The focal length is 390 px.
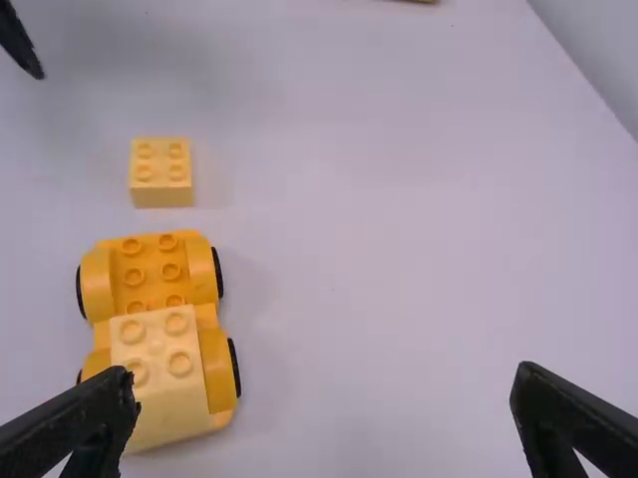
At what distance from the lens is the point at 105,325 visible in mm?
167

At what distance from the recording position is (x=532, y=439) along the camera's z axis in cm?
8.5

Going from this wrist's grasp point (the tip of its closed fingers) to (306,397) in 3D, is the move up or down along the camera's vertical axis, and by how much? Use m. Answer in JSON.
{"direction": "down", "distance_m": 0.041}

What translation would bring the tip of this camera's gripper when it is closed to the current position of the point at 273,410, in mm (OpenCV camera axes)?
(-23, 44, 90)

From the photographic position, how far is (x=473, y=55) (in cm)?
39.1

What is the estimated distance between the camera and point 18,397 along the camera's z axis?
0.539 feet

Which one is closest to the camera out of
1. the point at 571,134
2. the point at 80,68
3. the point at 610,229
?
the point at 80,68

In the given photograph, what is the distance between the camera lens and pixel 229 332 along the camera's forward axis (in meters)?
0.199

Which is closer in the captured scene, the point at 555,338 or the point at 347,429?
the point at 347,429

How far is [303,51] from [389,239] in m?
0.189

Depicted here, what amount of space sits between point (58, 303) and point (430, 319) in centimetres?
19.6

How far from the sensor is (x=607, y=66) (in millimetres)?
428

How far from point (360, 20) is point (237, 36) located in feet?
0.422

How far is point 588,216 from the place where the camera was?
0.307 m

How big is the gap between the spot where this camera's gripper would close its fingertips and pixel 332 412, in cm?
10.6

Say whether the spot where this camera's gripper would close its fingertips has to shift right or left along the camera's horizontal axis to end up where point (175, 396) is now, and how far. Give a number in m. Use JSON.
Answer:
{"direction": "left", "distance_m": 0.054}

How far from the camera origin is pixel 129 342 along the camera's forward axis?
0.479 feet

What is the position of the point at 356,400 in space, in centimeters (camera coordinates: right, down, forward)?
(1.8, 7.9, 19.5)

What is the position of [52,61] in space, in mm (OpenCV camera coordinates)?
(-181, -124, 262)

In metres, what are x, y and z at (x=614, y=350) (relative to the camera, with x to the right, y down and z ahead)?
(0.188, 0.068, 0.247)

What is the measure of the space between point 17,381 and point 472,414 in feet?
0.710

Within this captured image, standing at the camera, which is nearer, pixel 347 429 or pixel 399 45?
pixel 347 429

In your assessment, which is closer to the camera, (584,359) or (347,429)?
(347,429)

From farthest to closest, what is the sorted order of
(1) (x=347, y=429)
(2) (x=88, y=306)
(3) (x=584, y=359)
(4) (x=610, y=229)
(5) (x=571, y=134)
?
(5) (x=571, y=134) > (4) (x=610, y=229) > (3) (x=584, y=359) > (1) (x=347, y=429) > (2) (x=88, y=306)

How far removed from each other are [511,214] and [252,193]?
0.189 meters

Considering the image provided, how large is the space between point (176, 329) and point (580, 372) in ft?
0.760

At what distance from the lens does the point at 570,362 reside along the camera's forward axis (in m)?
0.235
